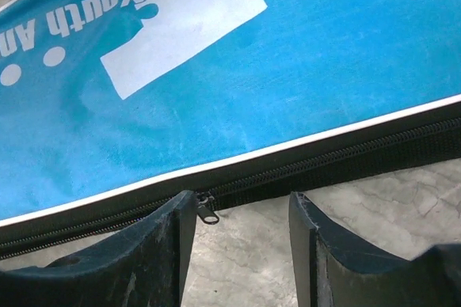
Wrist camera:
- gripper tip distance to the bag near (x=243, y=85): 5 cm.
